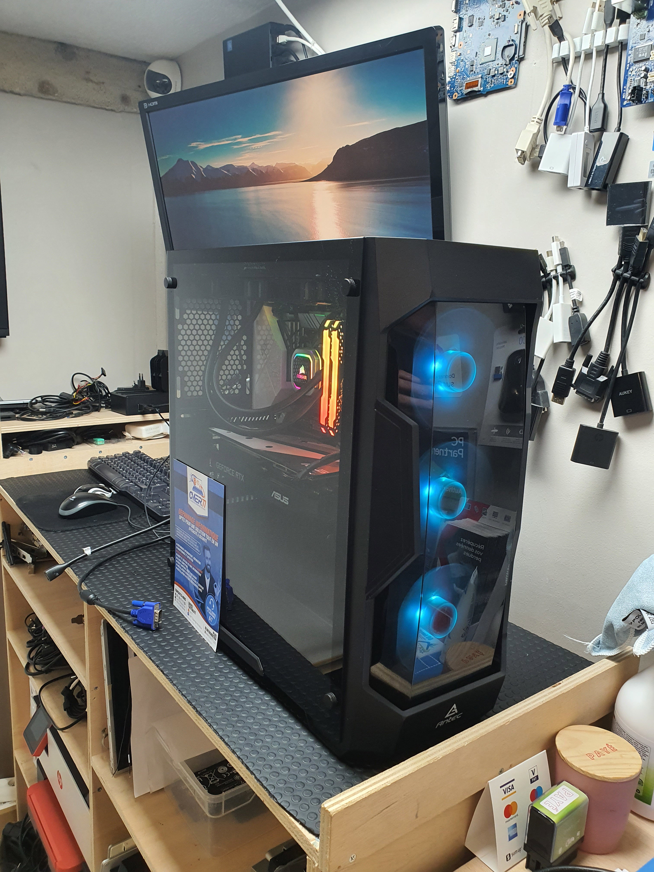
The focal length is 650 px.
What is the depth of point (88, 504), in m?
1.276
